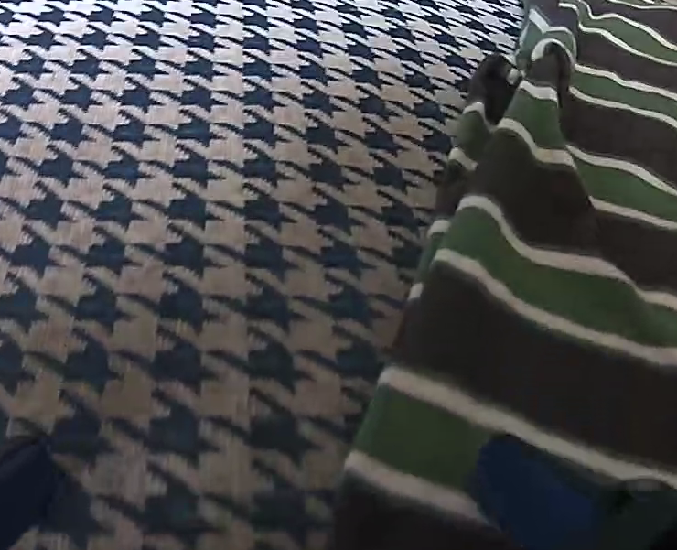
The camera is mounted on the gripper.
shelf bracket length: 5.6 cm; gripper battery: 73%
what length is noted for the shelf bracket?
the shelf bracket is noted as 5.6 cm long.
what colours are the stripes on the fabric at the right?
the stripes are green, dark brown or grey, and off-white.
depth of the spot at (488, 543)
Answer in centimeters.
The camera is 14.6 cm from the spot at (488, 543).
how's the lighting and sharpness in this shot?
dim towards the bottom, a bit soft and blurry
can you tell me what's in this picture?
a rumpled striped cloth lies on a surface with a dark blue and beige houndstooth pattern, with what look like dark blue gripper tips at the bottom edge.
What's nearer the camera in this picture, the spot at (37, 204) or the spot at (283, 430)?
The closer one is the spot at (283, 430).
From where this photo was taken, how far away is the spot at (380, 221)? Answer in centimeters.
Roughly 23.5 cm.
